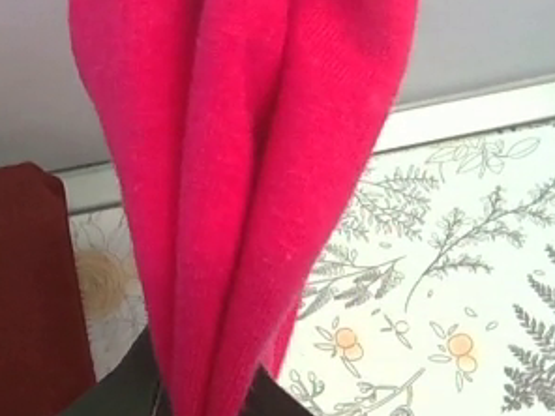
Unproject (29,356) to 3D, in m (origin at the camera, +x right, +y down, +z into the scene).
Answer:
(-0.119, 0.071, 0.339)

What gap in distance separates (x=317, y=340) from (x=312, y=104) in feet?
0.957

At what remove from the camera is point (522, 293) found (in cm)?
38.9

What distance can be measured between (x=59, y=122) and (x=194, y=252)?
0.888ft

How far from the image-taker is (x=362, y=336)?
0.378 meters

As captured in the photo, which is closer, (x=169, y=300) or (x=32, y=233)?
(x=169, y=300)

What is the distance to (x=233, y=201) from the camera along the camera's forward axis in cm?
9.4

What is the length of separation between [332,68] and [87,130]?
0.284 metres

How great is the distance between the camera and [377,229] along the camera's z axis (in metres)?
0.397

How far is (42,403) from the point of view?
13.12 inches

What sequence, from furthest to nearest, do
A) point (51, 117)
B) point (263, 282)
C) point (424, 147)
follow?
point (424, 147) > point (51, 117) > point (263, 282)

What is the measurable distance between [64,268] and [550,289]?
0.248m

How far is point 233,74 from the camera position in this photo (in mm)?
95

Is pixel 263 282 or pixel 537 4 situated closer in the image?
pixel 263 282

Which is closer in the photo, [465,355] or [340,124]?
[340,124]

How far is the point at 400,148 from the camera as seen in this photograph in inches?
16.27

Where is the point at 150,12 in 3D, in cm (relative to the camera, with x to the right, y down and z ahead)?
(-1.7, -2.7, 10.0)

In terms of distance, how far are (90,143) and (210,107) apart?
0.296 meters

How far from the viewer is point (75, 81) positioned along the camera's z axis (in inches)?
12.35

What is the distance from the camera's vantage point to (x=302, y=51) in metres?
0.098

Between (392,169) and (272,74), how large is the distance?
0.318 metres

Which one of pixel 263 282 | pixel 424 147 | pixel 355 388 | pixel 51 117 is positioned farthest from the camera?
pixel 424 147

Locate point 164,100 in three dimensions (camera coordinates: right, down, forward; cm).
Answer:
(-1.5, -1.4, 9.8)
